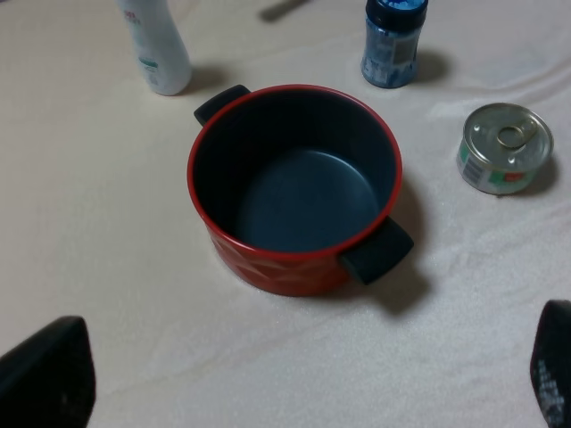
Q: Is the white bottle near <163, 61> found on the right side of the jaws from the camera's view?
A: No
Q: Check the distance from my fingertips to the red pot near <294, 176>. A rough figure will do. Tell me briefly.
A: The separation between the fingertips and the red pot near <294, 176> measures 32cm.
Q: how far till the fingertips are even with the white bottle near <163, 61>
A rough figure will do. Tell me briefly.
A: The axial distance from the jaws to the white bottle near <163, 61> is 37cm.
